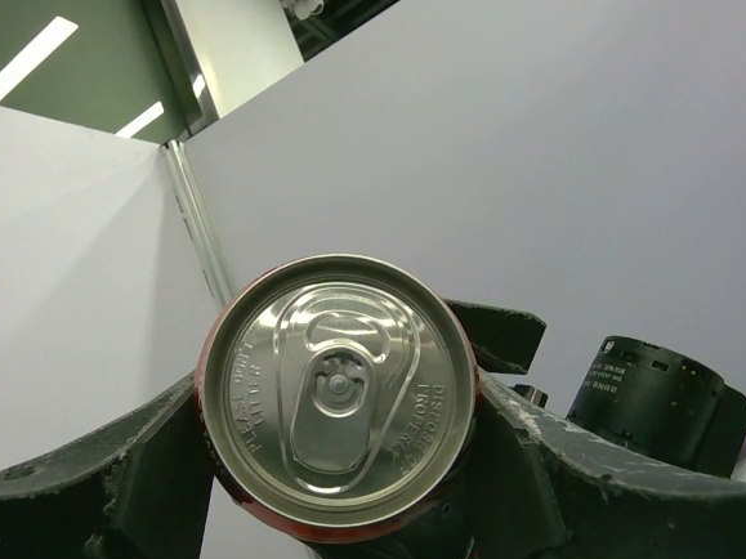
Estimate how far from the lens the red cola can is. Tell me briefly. The depth of the red cola can is 10.6 centimeters.
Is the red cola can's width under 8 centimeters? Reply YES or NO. YES.
